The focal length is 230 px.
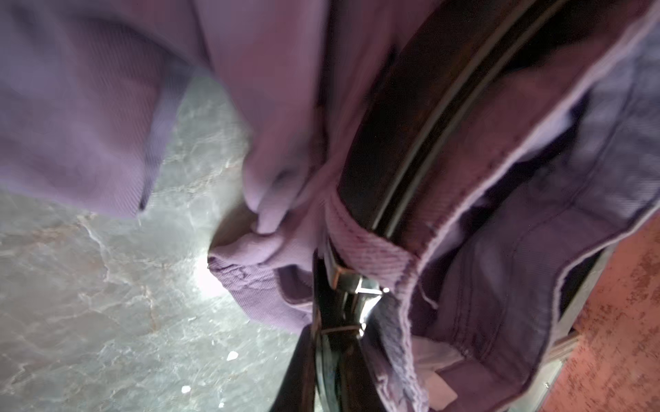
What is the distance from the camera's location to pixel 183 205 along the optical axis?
15.0 cm

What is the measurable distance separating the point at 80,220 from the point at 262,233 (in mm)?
103

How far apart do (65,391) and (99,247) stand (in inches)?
4.79

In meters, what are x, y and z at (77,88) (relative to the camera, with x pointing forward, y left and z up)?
(0.097, 0.106, 0.046)

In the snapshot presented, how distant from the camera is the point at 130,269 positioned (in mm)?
154

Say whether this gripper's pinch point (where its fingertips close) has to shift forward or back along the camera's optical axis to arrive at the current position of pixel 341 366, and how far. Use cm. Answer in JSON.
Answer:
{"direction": "back", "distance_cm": 2.4}

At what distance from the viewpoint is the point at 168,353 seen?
187mm

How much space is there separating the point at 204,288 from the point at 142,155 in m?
0.101

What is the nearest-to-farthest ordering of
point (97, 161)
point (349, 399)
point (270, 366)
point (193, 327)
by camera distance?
1. point (349, 399)
2. point (97, 161)
3. point (193, 327)
4. point (270, 366)

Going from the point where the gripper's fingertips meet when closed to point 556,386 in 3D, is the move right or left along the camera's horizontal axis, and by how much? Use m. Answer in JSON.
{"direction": "right", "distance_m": 0.545}

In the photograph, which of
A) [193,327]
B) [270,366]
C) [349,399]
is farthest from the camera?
[270,366]

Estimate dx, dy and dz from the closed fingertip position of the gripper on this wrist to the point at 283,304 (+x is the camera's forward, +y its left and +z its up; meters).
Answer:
(0.091, 0.036, -0.025)

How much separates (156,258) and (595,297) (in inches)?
28.00

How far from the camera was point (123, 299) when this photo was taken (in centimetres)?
16.0

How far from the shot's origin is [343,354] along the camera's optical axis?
7.5 centimetres

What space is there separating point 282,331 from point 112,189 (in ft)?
0.558

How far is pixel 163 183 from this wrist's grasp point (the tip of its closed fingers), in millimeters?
127

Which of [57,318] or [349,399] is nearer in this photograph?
[349,399]

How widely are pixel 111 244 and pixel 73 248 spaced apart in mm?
18

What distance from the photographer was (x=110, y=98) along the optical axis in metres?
0.102

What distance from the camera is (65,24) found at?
0.088 meters

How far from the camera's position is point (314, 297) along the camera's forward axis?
0.281ft

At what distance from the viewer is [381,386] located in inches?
3.64

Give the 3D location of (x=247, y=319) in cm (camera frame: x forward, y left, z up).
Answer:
(20.0, 6.9, -9.3)

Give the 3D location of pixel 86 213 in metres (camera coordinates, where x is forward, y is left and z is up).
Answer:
(0.133, 0.140, -0.005)

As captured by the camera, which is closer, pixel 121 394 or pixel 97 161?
pixel 97 161

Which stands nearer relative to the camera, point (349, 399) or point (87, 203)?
point (349, 399)
